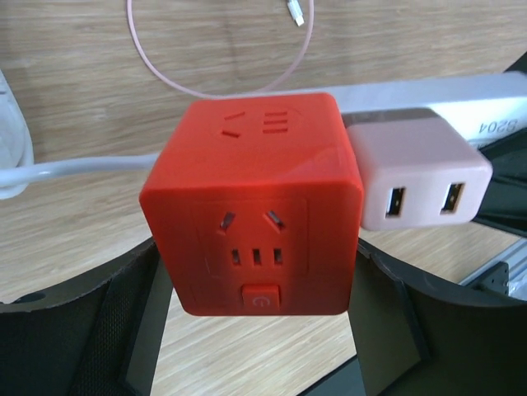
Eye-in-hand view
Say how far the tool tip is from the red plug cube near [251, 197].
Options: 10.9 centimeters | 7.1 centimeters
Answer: 7.1 centimeters
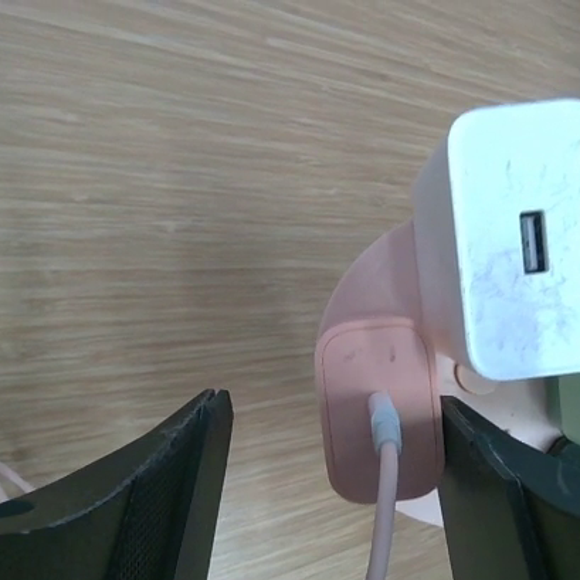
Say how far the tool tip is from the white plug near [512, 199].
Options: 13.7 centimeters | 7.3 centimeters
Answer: 7.3 centimeters
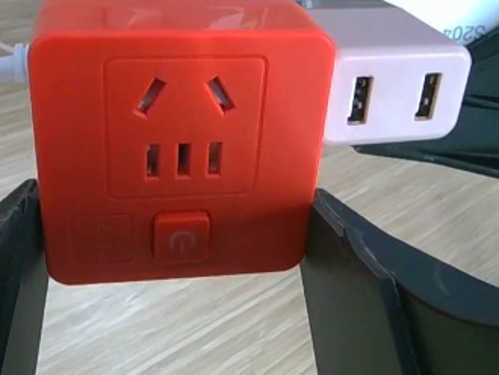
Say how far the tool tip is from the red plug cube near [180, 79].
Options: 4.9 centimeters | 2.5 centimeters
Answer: 4.9 centimeters
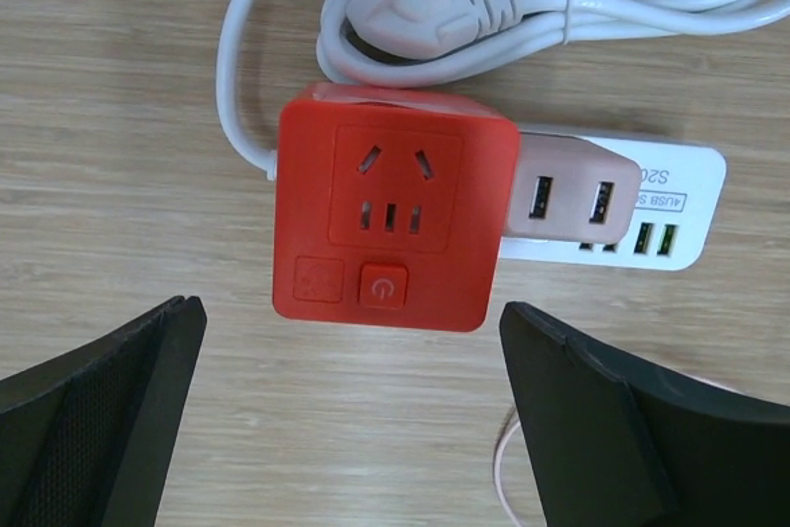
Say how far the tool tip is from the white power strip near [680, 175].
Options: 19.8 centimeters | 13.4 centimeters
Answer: 13.4 centimeters
